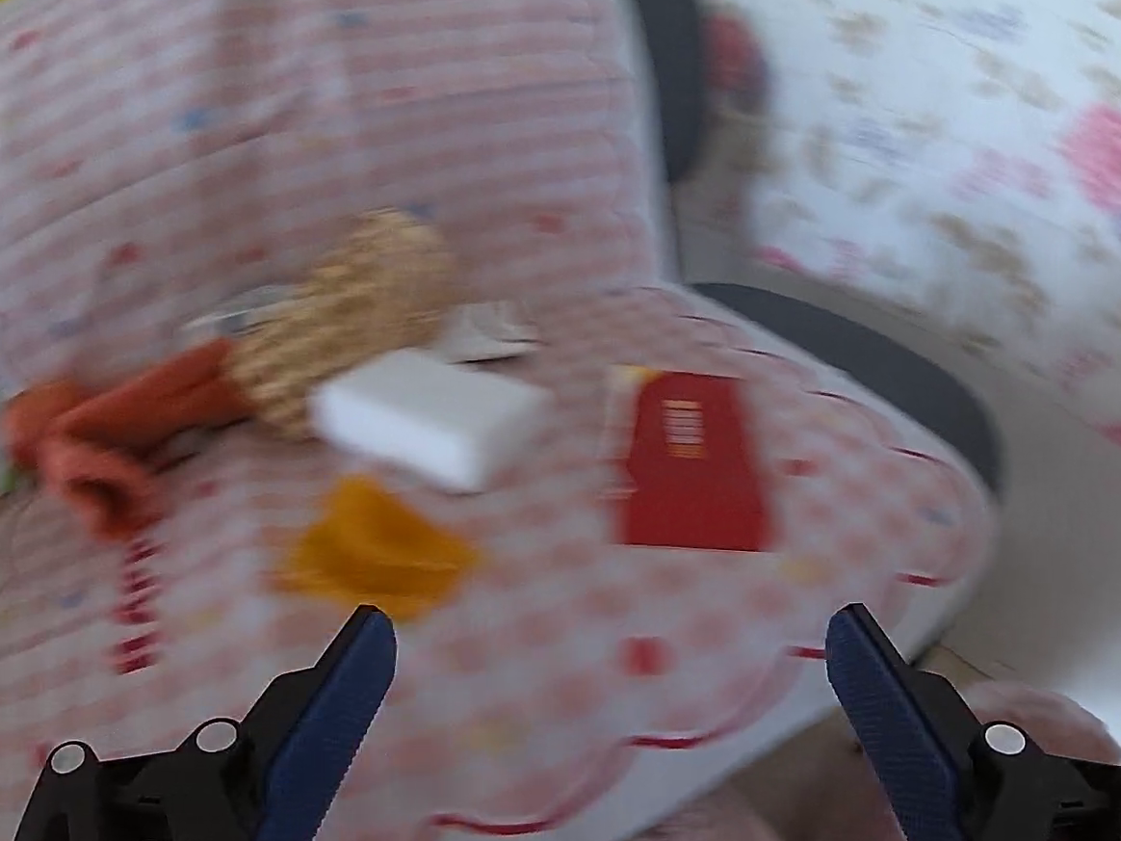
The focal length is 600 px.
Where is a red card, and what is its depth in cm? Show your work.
Location: (689, 459)
Endpoints: (620, 459), (755, 459)
Span in pixels = 755 - 620 = 135 px
Physical span: about 7.1 cm
Distance from the camera = focal length * physical span / span in pixels = 600 * 7.1 / 135 = 31.6 cm
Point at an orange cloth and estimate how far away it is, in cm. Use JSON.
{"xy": [95, 468], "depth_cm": 20.0}
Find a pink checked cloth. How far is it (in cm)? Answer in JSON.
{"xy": [448, 72], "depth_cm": 36.3}
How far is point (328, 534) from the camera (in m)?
0.224
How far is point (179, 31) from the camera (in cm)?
23.4
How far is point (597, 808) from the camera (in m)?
0.184
